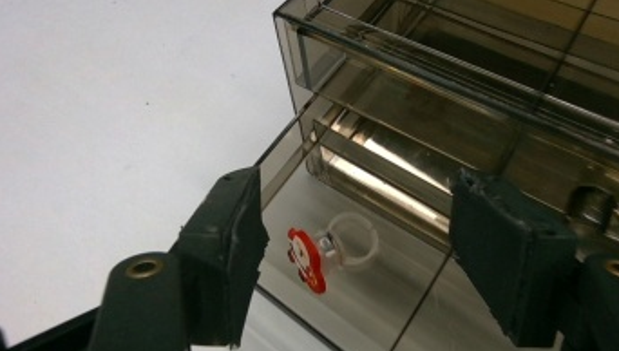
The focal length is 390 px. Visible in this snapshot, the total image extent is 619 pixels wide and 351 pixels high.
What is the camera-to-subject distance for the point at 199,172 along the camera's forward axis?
22.1 centimetres

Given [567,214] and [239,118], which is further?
[239,118]

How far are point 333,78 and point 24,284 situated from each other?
18.5 centimetres

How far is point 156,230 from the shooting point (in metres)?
0.21

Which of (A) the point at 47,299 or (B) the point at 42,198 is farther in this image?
(B) the point at 42,198

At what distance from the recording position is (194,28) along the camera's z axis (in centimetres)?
28.1

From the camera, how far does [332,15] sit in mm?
122

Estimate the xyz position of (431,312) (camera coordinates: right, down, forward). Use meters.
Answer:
(0.054, 0.060, 0.172)

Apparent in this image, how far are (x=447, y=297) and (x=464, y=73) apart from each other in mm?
109

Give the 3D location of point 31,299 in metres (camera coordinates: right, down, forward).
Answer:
(-0.135, 0.060, 0.195)

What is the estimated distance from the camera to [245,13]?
0.28 metres

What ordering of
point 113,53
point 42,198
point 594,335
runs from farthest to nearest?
1. point 113,53
2. point 42,198
3. point 594,335

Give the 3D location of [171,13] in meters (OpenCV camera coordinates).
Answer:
(-0.102, -0.120, 0.292)

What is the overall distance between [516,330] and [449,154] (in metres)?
0.07

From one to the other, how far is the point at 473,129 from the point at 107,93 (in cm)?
23.4

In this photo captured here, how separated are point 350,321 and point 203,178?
10.9 centimetres

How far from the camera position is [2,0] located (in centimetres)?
32.0

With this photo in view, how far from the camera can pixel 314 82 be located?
14.2 centimetres

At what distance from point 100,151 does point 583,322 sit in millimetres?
244

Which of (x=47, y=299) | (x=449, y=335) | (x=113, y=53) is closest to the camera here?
(x=449, y=335)

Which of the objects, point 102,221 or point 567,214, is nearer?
point 567,214

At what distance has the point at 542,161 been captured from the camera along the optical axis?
0.339 ft

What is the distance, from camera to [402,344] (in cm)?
16.6
